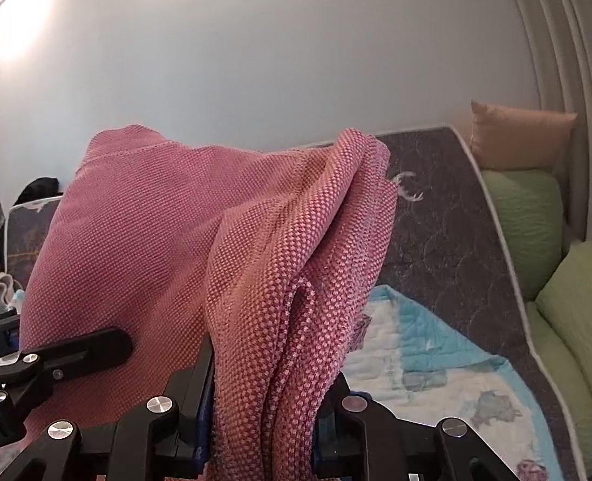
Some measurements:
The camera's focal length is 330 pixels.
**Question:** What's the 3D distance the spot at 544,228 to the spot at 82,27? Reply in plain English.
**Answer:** About 195.1 centimetres.

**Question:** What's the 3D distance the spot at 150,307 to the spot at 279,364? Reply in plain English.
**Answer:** About 9.5 centimetres.

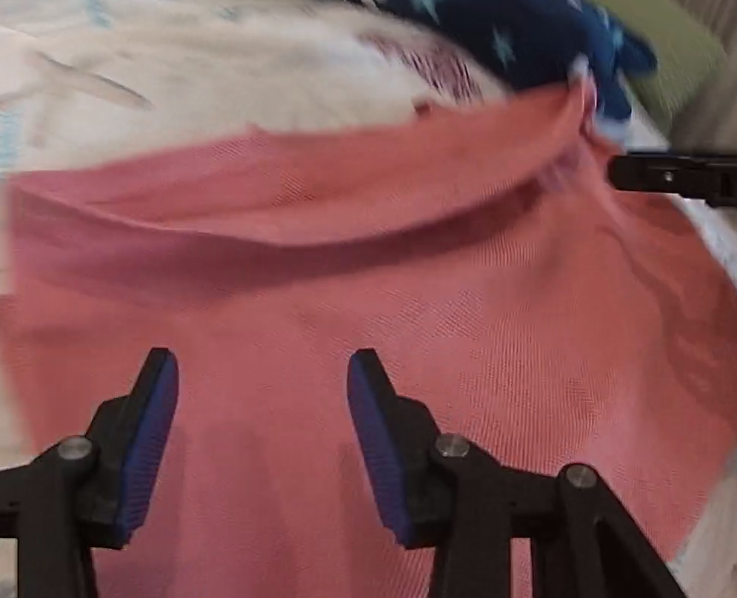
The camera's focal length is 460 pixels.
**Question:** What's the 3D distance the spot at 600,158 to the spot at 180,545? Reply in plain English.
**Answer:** About 32.4 centimetres.

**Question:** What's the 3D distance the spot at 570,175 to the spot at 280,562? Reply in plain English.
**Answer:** About 25.9 centimetres.

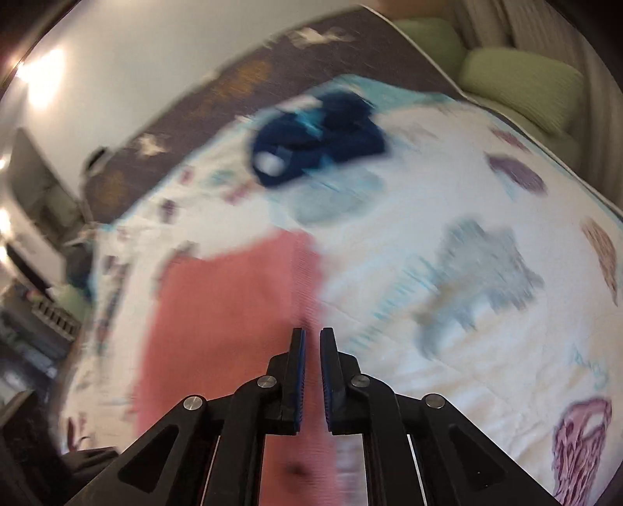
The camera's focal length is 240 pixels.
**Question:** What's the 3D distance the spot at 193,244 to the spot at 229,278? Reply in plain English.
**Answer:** About 18.5 centimetres.

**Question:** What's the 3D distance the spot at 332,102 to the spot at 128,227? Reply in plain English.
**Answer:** About 109.8 centimetres.

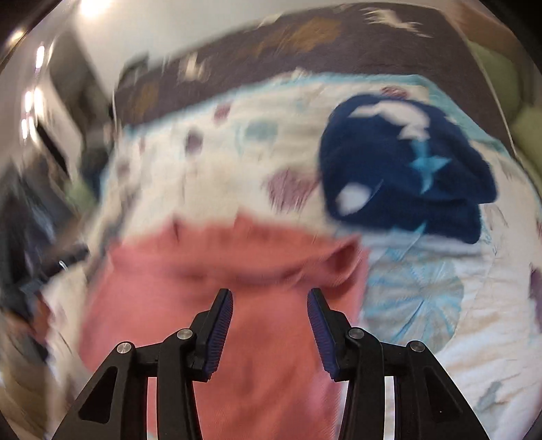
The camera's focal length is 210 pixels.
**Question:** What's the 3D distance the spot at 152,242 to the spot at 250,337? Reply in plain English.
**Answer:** About 22.6 centimetres.

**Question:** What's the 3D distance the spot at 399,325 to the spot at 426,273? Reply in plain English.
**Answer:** About 5.9 centimetres.

